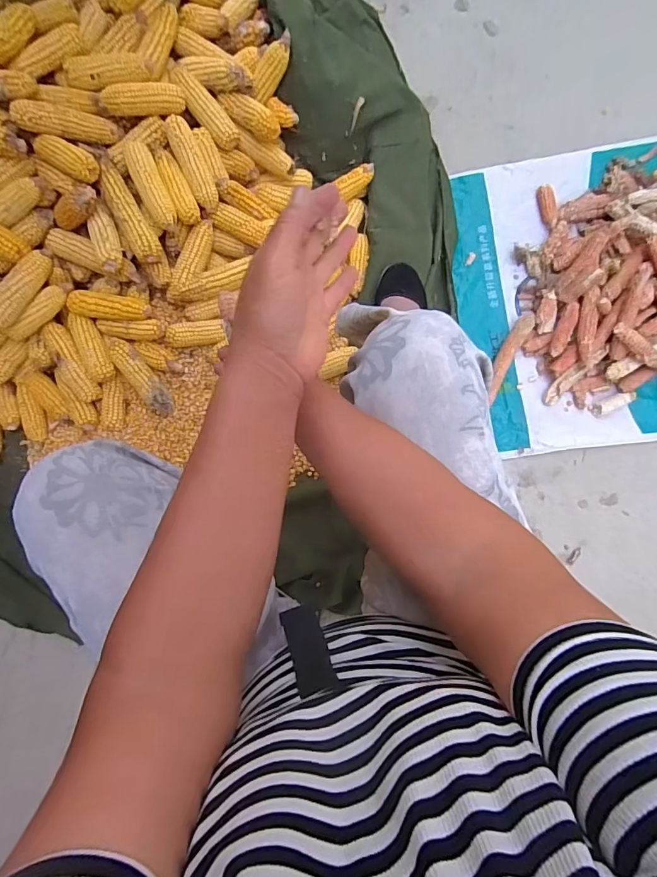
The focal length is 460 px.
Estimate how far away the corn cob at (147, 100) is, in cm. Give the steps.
Endpoints: (98, 102), (185, 98)
True size ≈ 14.0 cm
Size in pixels = √((185 - 98)² + (102 - 98)²) = 87 px
Distance from the camera = focal length · true size / size in pixels = 460 · 14.0 / 87 = 74.0 cm
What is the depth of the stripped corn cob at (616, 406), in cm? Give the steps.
Endpoints: (591, 412), (636, 393)
True size ≈ 8.9 cm
Size in pixels = √((636 - 591)² + (412 - 393)²) = 49 px
Distance from the camera = focal length · true size / size in pixels = 460 · 8.9 / 49 = 83.6 cm
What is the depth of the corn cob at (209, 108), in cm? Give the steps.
Endpoints: (173, 68), (236, 146)
True size ≈ 17.7 cm
Size in pixels = √((236 - 173)² + (146 - 68)²) = 100 px
Distance from the camera = focal length · true size / size in pixels = 460 · 17.7 / 100 = 81.4 cm
